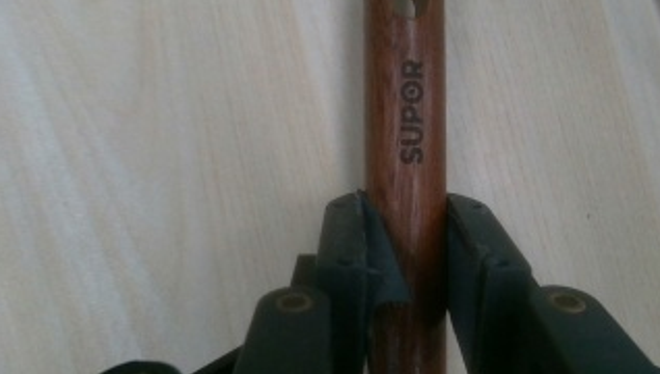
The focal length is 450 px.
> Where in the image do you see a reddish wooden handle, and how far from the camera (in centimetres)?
(405, 146), 9 centimetres
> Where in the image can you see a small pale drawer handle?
can't see any small pale drawer handle
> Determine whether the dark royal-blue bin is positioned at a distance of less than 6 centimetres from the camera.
dark royal-blue bin not visible
